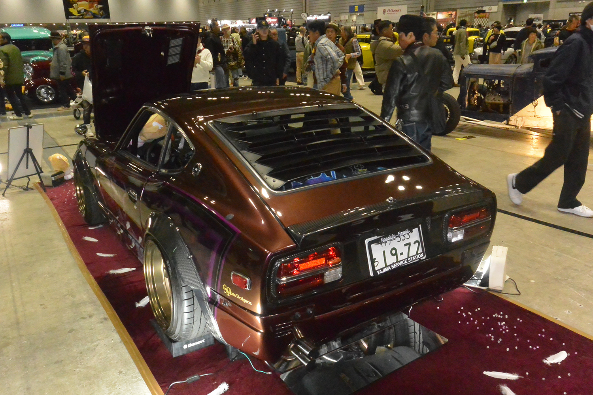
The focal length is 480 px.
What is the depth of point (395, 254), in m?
2.143
